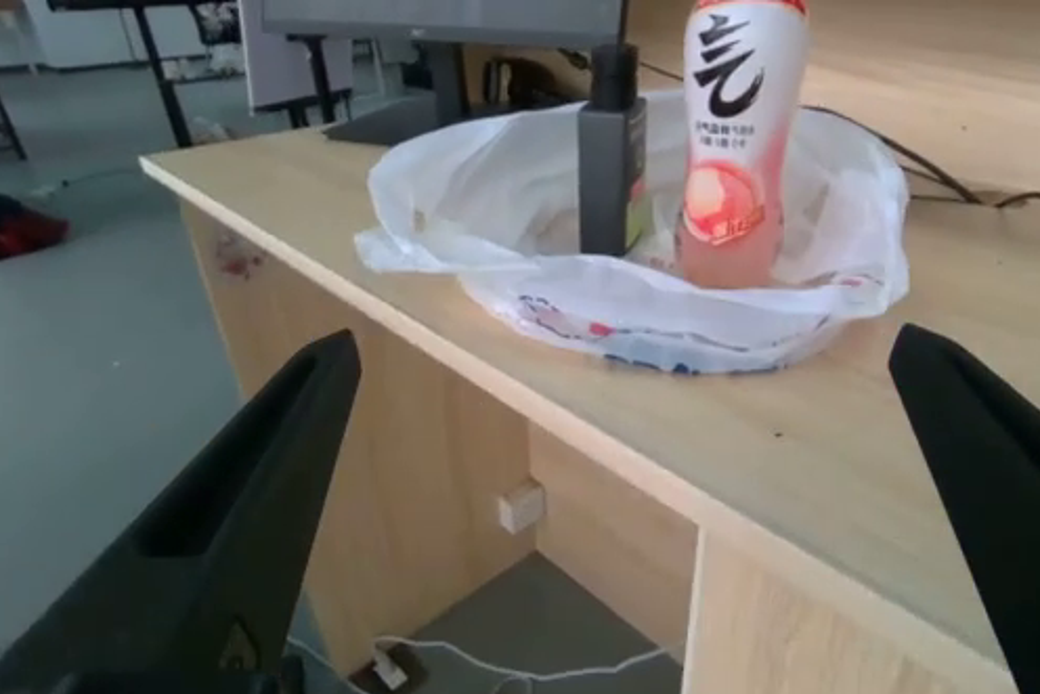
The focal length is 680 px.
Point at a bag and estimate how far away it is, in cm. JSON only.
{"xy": [833, 250], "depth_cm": 41.3}
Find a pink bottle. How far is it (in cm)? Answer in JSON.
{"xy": [737, 145], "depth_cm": 39.1}
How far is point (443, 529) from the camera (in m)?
1.307
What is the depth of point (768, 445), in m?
0.339
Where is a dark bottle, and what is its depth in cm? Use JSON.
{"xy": [611, 170], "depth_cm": 47.2}
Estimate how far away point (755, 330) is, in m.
0.364
